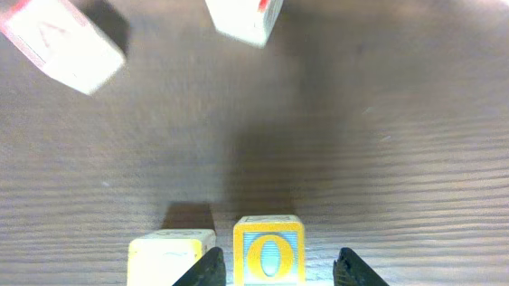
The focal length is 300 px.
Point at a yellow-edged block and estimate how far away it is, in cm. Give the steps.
Pixel: (269, 234)
Edges: (233, 252), (304, 249)
Size in pixels = sqrt((304 - 233)^2 + (252 - 249)^2) = 71 px
Physical size ≈ 2.9 cm
Depth = focal length * physical size / size in pixels = 300 * 2.9 / 71 = 12.3 cm
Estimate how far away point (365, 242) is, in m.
0.15
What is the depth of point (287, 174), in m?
0.15
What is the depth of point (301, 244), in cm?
12.4
